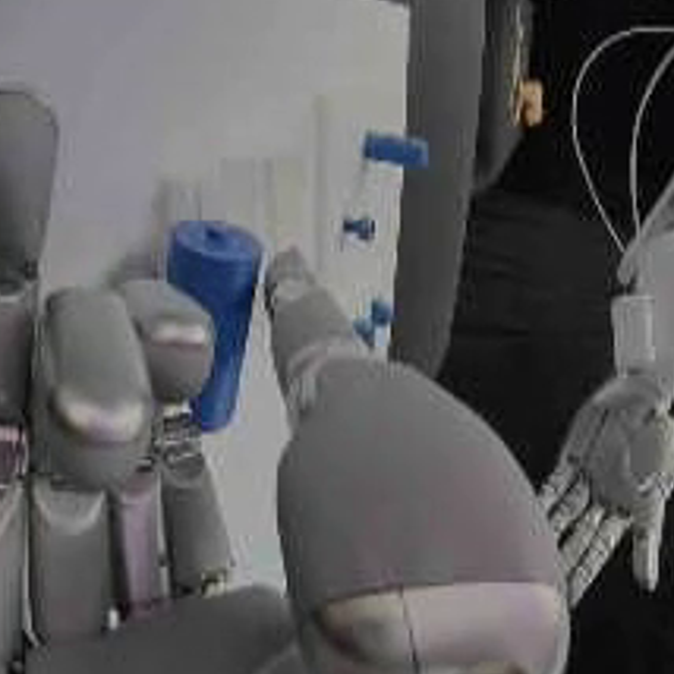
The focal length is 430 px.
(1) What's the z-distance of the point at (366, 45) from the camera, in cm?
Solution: 26.8 cm
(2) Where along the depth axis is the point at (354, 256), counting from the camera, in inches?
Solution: 12.4 in
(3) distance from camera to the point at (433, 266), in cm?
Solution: 58.8 cm
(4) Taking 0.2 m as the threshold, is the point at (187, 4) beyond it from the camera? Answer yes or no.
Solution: No
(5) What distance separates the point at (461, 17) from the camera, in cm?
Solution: 50.0 cm
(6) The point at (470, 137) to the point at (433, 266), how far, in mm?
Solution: 220 mm
